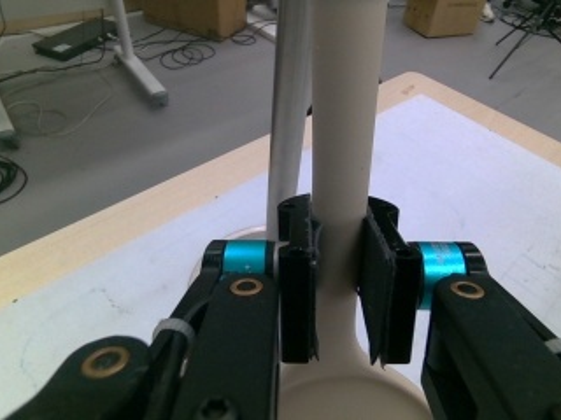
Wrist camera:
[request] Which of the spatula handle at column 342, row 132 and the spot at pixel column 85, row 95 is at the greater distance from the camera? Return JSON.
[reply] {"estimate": "spot at pixel column 85, row 95"}
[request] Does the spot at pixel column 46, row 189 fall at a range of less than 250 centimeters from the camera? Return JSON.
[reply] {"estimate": true}
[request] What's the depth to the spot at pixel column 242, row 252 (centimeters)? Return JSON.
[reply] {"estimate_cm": 8.5}
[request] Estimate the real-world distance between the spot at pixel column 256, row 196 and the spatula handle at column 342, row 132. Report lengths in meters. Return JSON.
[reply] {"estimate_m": 0.336}
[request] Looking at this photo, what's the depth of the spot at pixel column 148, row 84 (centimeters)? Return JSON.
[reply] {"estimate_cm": 160.1}
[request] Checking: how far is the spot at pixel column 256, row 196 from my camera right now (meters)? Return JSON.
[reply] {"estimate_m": 0.422}
